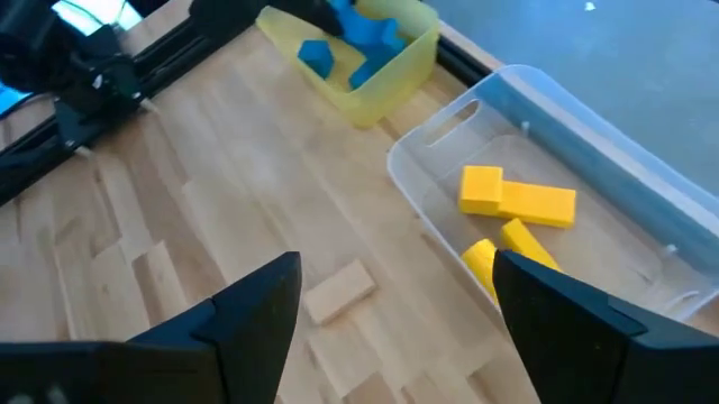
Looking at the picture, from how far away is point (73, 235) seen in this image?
44.6cm

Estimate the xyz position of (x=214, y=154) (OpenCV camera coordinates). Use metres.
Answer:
(-0.184, -0.060, 0.442)

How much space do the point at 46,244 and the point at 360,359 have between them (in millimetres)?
429

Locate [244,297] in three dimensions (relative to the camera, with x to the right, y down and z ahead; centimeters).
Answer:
(-2.5, 2.0, 7.5)

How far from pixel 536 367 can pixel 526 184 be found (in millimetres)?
245

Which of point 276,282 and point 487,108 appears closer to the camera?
point 276,282

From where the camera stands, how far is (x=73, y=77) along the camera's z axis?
0.44m

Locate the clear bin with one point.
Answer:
(562,112)

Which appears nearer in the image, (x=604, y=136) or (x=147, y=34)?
(x=604, y=136)

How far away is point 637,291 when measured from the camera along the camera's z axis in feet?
0.90

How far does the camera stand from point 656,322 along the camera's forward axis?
0.206 feet

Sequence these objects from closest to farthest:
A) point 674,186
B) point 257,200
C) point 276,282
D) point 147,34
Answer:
point 276,282 < point 674,186 < point 257,200 < point 147,34

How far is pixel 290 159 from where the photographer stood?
40.9cm

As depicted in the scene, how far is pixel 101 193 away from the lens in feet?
1.52

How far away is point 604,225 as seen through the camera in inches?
11.71

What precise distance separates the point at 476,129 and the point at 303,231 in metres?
0.20

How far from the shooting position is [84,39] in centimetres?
45.4

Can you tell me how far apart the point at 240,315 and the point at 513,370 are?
0.880 feet
